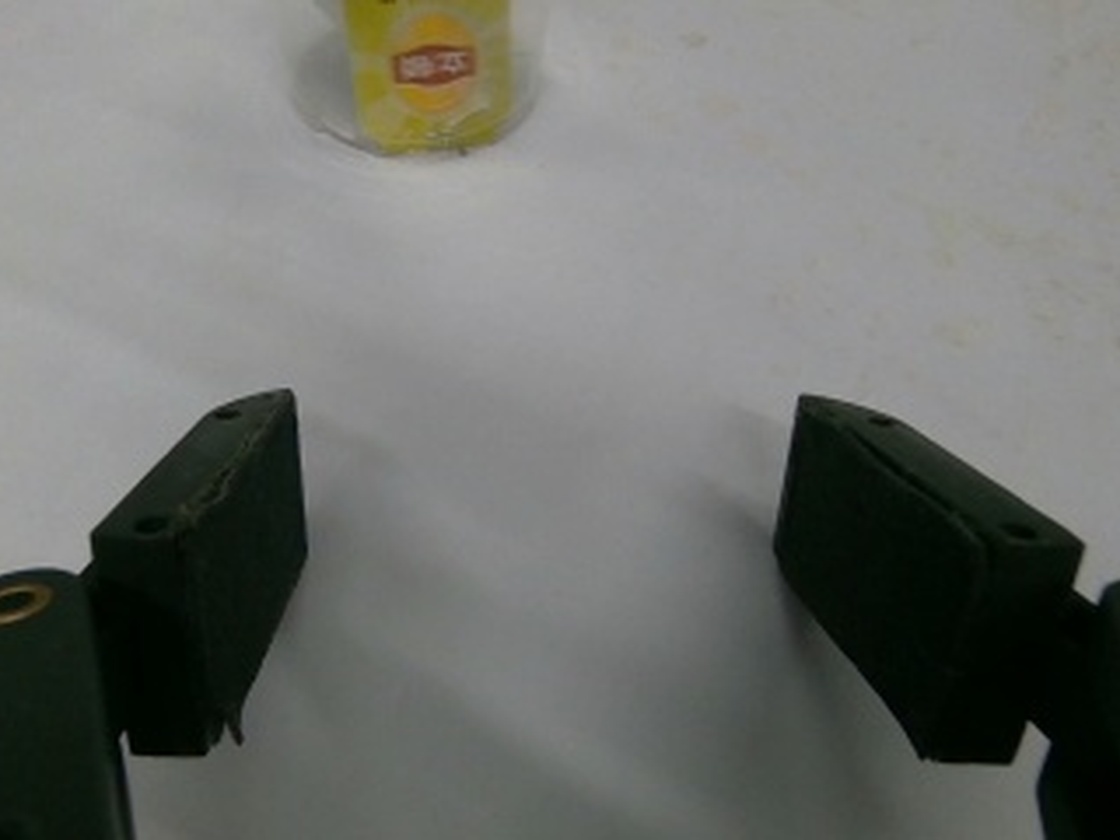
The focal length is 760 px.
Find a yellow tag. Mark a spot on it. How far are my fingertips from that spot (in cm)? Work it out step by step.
Where the fingertips would meet: at (538, 463), depth ~ 11.2 cm
Yellow tag: at (432, 43), depth ~ 12.9 cm
Ahead = object depth - fingertip depth = 12.9 - 11.2 = 1.7 cm
Right of the fingertips ~ -1.7 cm
Down from the fingertips ~ -7.0 cm
Total distance = sqrt(ahead**2 + right**2 + down**2) = sqrt(1.7**2 + (-1.7)**2 + (-7.0)**2) = 7.4 cm
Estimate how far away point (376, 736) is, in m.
0.092
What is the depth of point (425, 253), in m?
0.129
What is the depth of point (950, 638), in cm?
6.6
